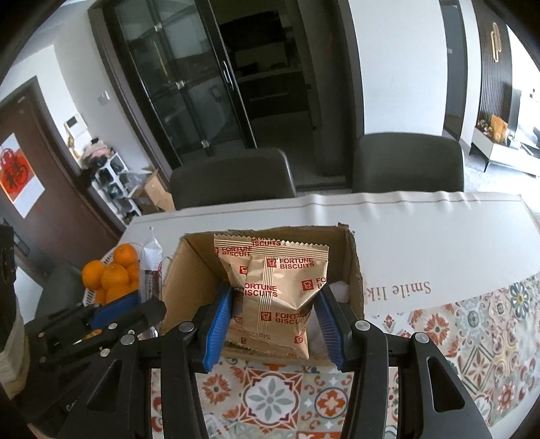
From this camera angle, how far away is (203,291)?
32.1 cm

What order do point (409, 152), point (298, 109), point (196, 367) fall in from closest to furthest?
point (196, 367) < point (409, 152) < point (298, 109)

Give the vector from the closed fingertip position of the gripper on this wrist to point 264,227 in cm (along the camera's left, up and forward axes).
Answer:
(2.1, 4.8, 33.9)

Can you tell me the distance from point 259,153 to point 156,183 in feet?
4.543

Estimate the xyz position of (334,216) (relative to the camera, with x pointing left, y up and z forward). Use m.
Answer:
(-0.134, 0.036, 0.442)

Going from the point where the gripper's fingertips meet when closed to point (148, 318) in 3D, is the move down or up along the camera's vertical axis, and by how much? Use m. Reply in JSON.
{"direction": "down", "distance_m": 0.022}

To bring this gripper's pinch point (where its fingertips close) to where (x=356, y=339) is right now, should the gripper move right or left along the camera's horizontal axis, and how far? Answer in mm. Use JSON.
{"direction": "right", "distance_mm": 32}

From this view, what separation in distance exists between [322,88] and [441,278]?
1.309 meters

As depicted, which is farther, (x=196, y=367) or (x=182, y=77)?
(x=182, y=77)

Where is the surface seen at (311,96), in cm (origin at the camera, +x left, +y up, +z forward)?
(-25.6, 92.3, 117.3)

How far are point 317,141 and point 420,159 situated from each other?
45.49 inches

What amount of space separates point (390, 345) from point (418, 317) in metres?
0.289

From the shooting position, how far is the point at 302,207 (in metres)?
0.482

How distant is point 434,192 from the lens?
41.1 centimetres

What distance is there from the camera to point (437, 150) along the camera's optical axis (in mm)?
404

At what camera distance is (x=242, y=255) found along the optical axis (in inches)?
4.45

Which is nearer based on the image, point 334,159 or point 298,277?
point 298,277

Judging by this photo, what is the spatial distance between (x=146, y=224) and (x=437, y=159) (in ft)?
2.998

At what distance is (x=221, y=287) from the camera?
0.359ft

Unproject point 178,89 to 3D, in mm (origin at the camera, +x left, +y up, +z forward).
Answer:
(641, 963, 1049)

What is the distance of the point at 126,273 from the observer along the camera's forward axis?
14.44 inches

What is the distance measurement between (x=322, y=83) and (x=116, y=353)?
1479mm

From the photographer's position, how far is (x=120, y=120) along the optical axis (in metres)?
1.094

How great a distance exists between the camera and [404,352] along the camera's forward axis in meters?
0.062

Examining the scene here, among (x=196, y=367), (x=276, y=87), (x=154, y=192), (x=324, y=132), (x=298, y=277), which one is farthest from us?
(x=276, y=87)

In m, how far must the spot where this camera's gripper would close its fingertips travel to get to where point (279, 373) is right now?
0.226

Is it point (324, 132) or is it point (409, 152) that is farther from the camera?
point (324, 132)
